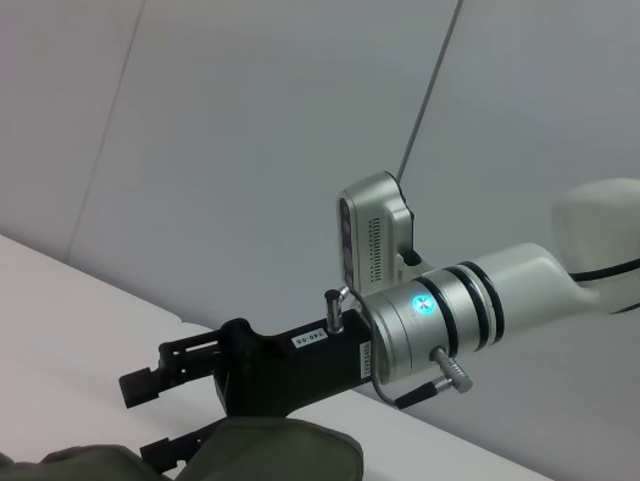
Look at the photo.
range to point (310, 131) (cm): 87.2
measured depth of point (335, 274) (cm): 86.2
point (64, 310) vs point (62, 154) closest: point (64, 310)
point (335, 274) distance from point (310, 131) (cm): 17.1
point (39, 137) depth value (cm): 98.4
